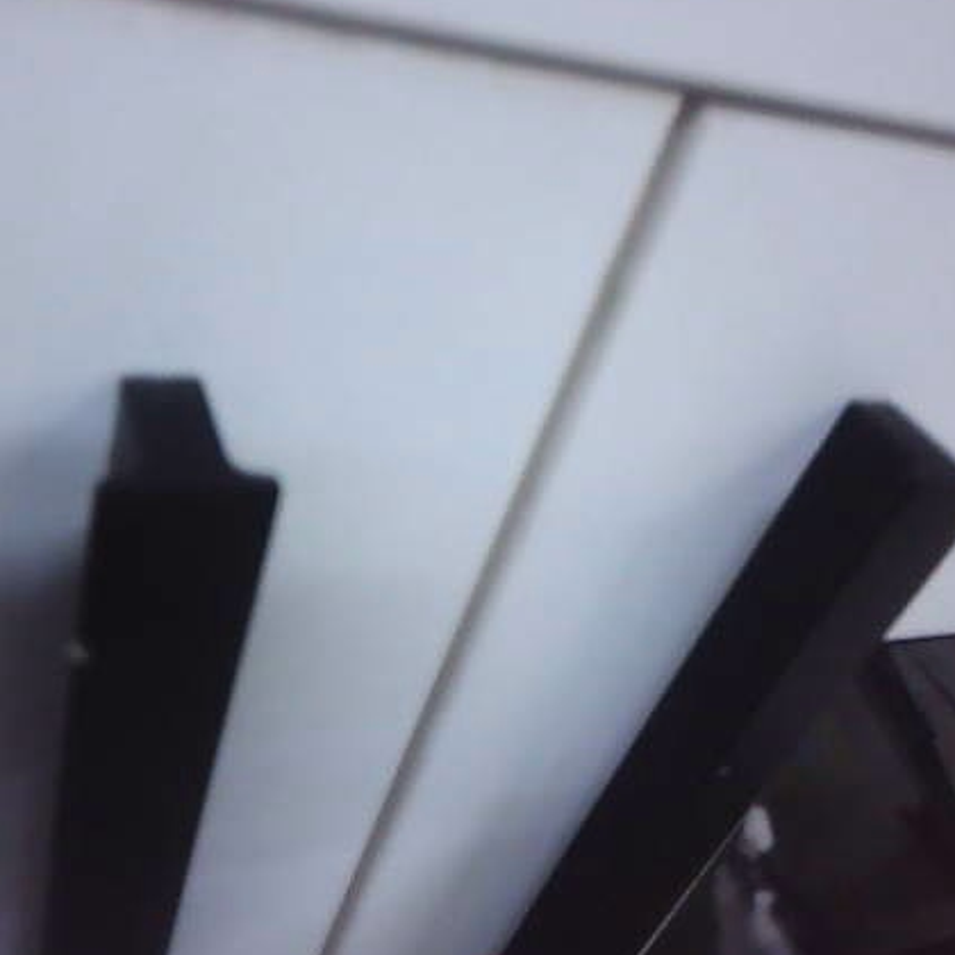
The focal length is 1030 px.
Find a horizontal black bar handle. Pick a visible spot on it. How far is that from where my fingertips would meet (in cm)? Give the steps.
Where the fingertips would meet: at (316, 855), depth ≈ 9.5 cm
Horizontal black bar handle: at (183, 519), depth ≈ 7.1 cm
Forward = object depth - fingertip depth = 7.1 - 9.5 = -2.4 cm
Right of the fingertips ≈ -0.7 cm
Down from the fingertips ≈ -3.3 cm
Straight-line distance = √(forward² + right² + down²) = √((-2.4)² + (-0.7)² + (-3.3)²) = 4.1 cm
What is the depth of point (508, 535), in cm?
10.0
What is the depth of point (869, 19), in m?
0.077
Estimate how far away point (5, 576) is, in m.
0.085
